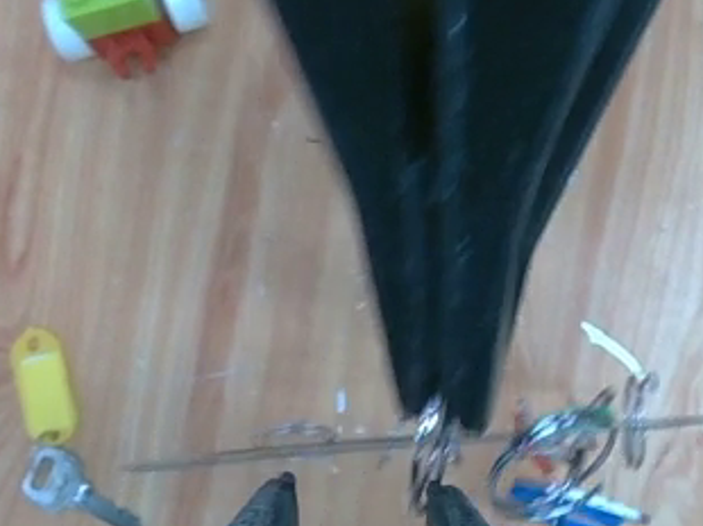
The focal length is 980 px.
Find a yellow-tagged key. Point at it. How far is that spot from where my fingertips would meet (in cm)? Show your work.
Where the fingertips would meet: pixel (359, 502), depth ≈ 14.9 cm
Yellow-tagged key: pixel (41, 377), depth ≈ 39.6 cm
Ahead = object depth - fingertip depth = 39.6 - 14.9 = 24.7 cm
Right of the fingertips ≈ -13.1 cm
Down from the fingertips ≈ -2.1 cm
Total distance = sqrt(ahead^2 + right^2 + down^2) = sqrt(24.7^2 + (-13.1)^2 + (-2.1)^2) = 28.0 cm
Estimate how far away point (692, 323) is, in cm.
37.1
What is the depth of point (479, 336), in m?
0.13
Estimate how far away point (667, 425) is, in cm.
36.7
